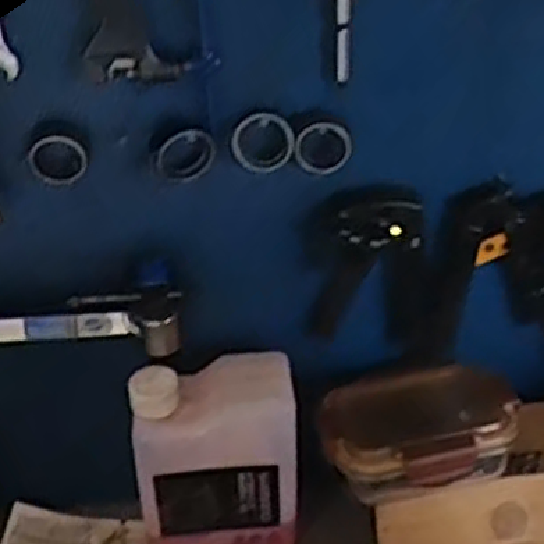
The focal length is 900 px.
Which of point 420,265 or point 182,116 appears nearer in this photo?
point 182,116

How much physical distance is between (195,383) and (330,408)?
0.339 ft

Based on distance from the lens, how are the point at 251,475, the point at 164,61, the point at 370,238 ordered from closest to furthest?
the point at 164,61 → the point at 370,238 → the point at 251,475

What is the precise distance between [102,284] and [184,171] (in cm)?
10.3

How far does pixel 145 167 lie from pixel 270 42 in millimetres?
120

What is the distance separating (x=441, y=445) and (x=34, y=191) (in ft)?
1.125

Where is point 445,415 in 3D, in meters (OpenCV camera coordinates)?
(0.136, 0.112, 0.704)

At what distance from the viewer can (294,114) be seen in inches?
23.63

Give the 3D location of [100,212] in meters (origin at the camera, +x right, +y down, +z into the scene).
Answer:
(-0.119, -0.042, 0.624)

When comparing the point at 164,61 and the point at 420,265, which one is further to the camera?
the point at 420,265

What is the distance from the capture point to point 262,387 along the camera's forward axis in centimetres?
68.0

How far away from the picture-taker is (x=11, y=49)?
0.572m

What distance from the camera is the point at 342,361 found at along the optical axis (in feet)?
2.469

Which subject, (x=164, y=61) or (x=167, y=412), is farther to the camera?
(x=167, y=412)

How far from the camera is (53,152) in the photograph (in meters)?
0.592

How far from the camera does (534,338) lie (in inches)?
28.63

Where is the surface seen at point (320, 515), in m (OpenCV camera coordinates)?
(0.040, 0.199, 0.743)

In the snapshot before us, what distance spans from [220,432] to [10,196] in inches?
9.07

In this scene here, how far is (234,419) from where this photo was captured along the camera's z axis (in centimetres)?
67.6

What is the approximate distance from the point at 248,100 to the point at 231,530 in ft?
1.147

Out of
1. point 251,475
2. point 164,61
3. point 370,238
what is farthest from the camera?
point 251,475

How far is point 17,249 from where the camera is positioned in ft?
2.065

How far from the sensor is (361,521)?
729mm
